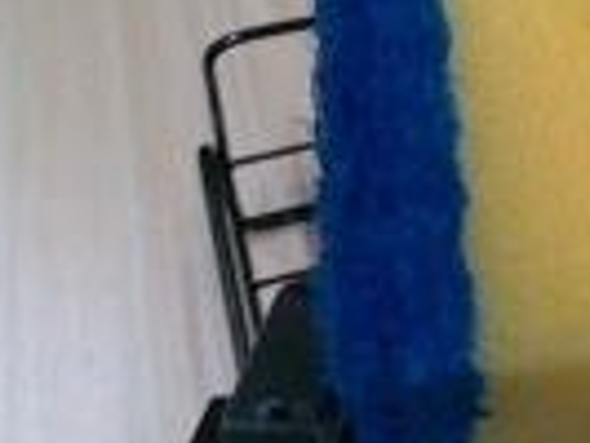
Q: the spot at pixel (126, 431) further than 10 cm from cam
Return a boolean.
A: true
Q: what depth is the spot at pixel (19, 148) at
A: 30.7 cm
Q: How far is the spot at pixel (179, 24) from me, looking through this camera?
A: 32.2 cm
